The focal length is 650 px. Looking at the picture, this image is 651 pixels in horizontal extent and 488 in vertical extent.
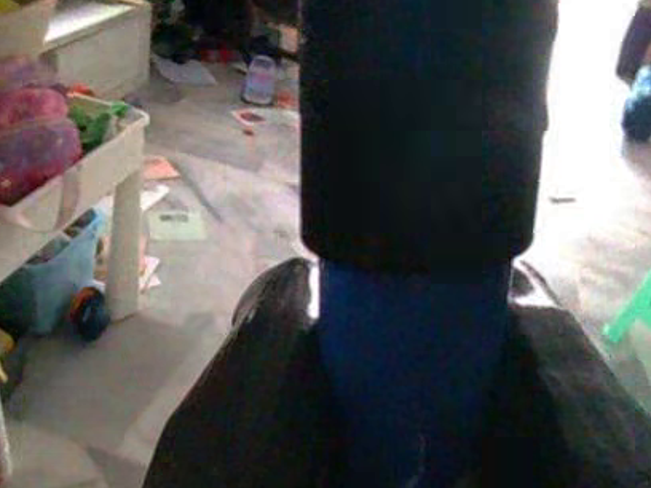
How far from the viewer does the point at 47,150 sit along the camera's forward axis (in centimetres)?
82.3

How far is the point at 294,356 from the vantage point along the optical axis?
2.53 inches

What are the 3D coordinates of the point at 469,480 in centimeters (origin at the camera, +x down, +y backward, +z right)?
(2.8, -7.6, 1.7)

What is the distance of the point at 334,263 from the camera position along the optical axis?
0.212 ft

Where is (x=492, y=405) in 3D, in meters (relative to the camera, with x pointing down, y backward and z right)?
(0.018, -0.072, 0.018)

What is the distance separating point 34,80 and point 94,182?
173mm

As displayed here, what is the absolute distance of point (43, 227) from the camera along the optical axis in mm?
830

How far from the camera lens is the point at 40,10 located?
3.164 feet

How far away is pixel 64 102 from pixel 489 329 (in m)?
0.892

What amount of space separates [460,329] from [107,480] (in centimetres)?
99.5

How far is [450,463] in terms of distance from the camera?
0.238 feet

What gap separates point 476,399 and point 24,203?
32.27 inches

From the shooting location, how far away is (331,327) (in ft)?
0.215

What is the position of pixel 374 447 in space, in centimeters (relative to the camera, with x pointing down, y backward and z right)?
(2.2, -7.0, 0.5)

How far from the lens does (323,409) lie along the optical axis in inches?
2.52

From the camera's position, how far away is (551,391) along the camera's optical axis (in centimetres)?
6.3
